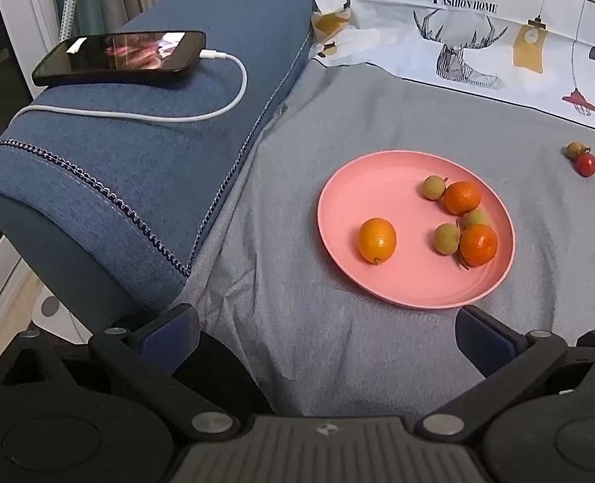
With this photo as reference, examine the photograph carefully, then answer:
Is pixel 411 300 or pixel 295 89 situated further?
pixel 295 89

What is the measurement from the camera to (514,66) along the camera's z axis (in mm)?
571

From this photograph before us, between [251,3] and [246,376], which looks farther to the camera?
[251,3]

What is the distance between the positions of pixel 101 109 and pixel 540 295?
0.417 meters

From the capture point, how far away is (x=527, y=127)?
1.595 ft

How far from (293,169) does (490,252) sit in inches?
8.73

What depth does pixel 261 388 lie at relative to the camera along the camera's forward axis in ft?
1.003

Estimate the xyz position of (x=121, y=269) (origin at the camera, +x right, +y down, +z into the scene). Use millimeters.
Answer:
(-117, 20, 243)

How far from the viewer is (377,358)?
30.4cm

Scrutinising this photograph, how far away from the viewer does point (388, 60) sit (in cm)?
57.8

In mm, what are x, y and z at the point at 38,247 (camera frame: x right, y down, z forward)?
(-196, 8, 250)

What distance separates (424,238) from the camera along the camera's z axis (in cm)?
37.0

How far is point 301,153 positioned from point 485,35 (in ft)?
1.442

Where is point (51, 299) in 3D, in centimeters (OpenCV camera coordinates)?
(-59.4, 14.8, 80.9)

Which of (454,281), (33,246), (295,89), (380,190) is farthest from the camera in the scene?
(295,89)

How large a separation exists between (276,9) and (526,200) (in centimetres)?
39.7

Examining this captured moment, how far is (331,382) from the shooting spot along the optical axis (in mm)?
297

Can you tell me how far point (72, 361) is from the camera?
86mm

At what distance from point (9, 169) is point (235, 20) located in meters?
0.289

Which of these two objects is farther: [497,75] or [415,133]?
[497,75]

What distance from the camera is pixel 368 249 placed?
341 millimetres

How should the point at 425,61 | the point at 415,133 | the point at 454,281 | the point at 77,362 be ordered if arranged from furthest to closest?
the point at 425,61
the point at 415,133
the point at 454,281
the point at 77,362

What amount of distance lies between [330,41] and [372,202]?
0.379m
